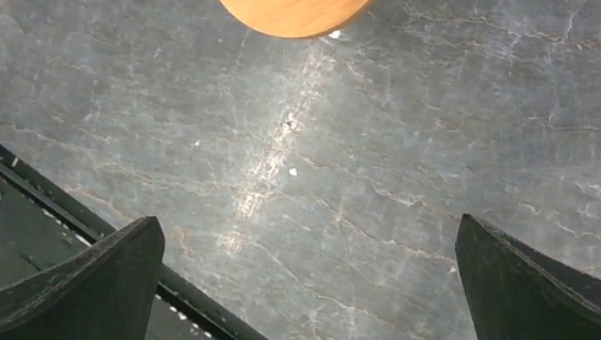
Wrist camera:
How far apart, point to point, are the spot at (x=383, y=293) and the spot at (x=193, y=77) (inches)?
Approximately 10.2 inches.
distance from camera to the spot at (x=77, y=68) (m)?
Around 0.538 meters.
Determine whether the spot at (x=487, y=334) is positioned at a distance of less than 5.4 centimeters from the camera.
Nope
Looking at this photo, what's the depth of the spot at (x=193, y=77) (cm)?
Roughly 49.4 centimeters.
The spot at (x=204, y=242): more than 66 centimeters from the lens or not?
Nope
